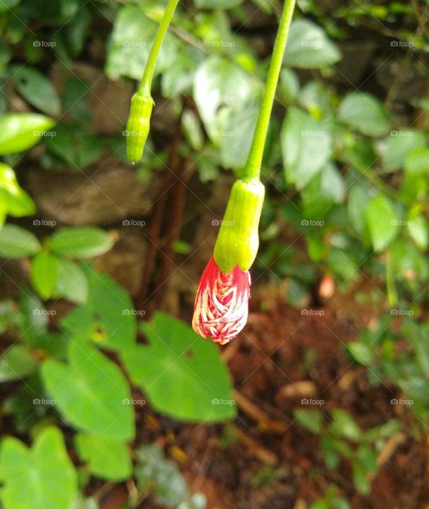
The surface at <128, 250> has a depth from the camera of 680 millimeters.
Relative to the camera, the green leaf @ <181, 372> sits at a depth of 611 millimeters.
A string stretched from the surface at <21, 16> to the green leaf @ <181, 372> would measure 325 millimeters.
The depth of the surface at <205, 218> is 717 millimeters.
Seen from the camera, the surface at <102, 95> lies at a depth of 564 millimeters.
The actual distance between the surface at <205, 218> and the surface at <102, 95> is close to 198 millimeters.
